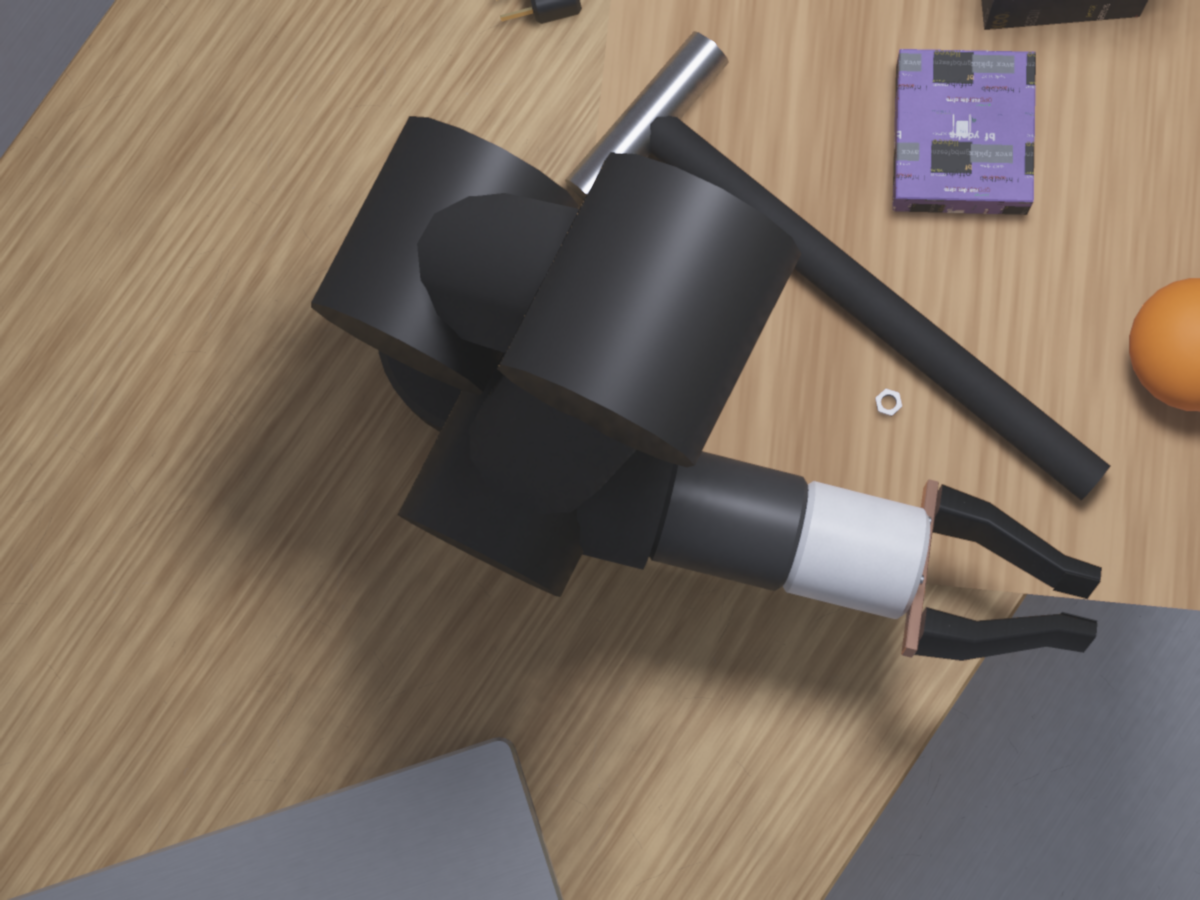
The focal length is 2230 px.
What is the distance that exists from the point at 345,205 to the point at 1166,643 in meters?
1.008

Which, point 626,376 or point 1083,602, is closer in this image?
point 626,376

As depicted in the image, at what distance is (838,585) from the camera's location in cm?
109.3

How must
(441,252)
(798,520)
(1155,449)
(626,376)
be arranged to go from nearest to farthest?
(626,376)
(441,252)
(798,520)
(1155,449)

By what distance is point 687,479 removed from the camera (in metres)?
1.086

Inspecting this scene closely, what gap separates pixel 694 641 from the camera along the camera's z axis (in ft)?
3.975

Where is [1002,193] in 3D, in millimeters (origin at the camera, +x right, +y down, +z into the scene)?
(218, -139, 1206)

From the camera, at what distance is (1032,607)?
198.2 cm

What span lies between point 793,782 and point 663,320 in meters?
0.401

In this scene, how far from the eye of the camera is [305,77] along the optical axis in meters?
1.272

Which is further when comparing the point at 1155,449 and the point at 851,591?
the point at 1155,449

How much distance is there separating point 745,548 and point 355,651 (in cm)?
25.4

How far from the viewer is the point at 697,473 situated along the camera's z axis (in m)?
1.089

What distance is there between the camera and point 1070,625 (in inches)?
43.36

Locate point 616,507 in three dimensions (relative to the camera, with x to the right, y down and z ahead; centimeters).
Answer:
(0.8, 2.8, 107.8)

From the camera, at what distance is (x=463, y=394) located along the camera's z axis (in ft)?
3.592

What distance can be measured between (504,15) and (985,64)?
0.269 meters
